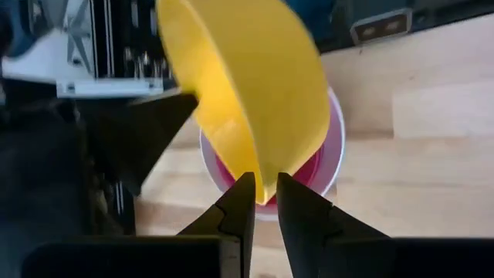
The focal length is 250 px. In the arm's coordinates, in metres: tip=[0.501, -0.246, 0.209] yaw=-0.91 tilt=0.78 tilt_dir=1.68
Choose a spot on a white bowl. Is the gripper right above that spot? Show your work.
White bowl: pixel (336, 147)
Where the gripper would land: (272, 185)
Error right in the image: about -0.018 m, after correcting for the viewing angle (in raw pixels, the point is right of the landing spot)
Error up in the image: about 0.018 m
Image right, in the arm's axes = (cos(yaw), sin(yaw)) = (cos(-0.91), sin(-0.91)) = (0.614, -0.790)
Image up, in the arm's axes = (-sin(yaw), cos(yaw)) = (0.790, 0.614)
Move = error right * image right + error up * image up = -0.018 * (0.614, -0.790) + 0.018 * (0.790, 0.614) = (0.003, 0.025) m
Target = tip + move = (0.501, -0.246) + (0.003, 0.025) = (0.504, -0.221) m
Distance to move = sqrt(0.003^2 + 0.025^2) = 0.025 m
Lined up (within 0.02 m)? 0.025 >= 0.02, so no
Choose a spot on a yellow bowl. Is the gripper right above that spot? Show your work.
Yellow bowl: pixel (247, 85)
Where the gripper would land: (272, 185)
Error right in the image: about 0.004 m
Error up in the image: about 0.040 m
Image right, in the arm's axes = (cos(yaw), sin(yaw)) = (cos(-0.91), sin(-0.91)) = (0.614, -0.790)
Image up, in the arm's axes = (-sin(yaw), cos(yaw)) = (0.790, 0.614)
Move = error right * image right + error up * image up = 0.004 * (0.614, -0.790) + 0.040 * (0.790, 0.614) = (0.034, 0.021) m
Target = tip + move = (0.501, -0.246) + (0.034, 0.021) = (0.535, -0.225) m
Distance to move = sqrt(0.034^2 + 0.021^2) = 0.040 m
Lined up (within 0.02 m)? 0.040 >= 0.02, so no
